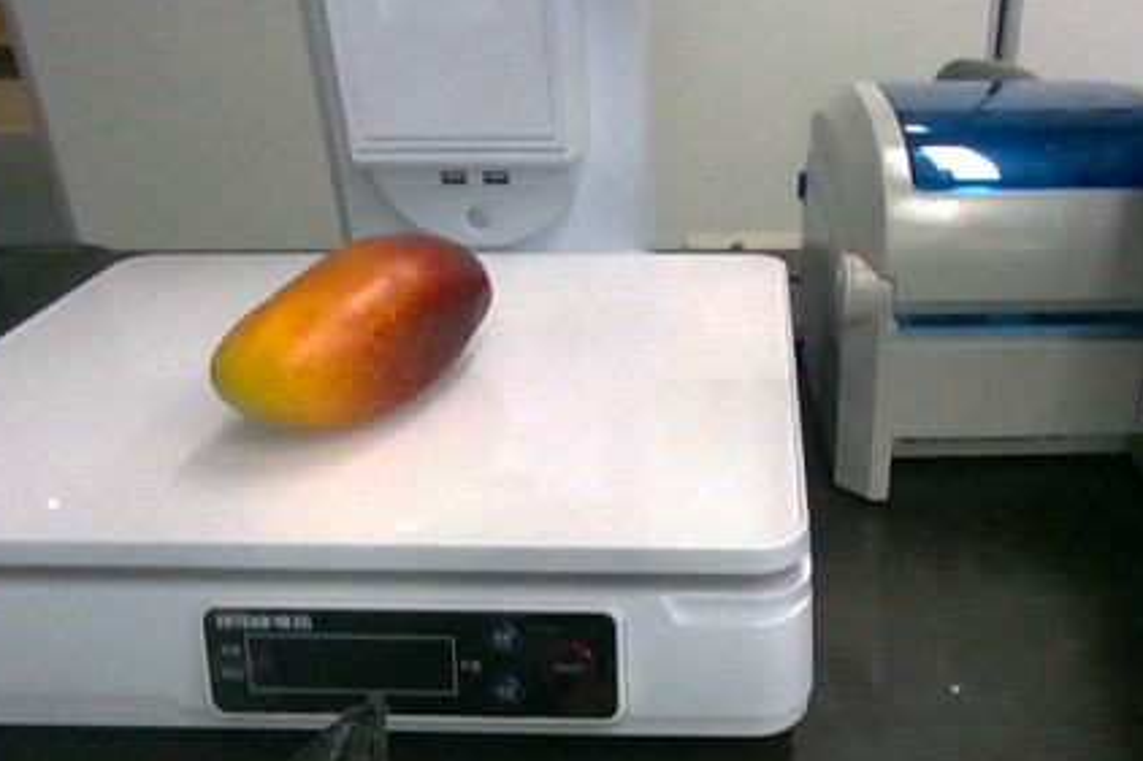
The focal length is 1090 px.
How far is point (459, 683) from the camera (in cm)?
34.8
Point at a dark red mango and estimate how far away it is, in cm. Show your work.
Position in the image: (353, 334)
Edges: (305, 271), (408, 404)
Span in pixels = sqrt((408 - 305)^2 + (404 - 271)^2) = 168 px
Actual span: about 5.8 cm
Depth = focal length * actual span / span in pixels = 1090 * 5.8 / 168 = 37.6 cm
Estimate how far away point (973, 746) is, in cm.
38.9
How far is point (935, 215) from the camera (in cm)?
46.3
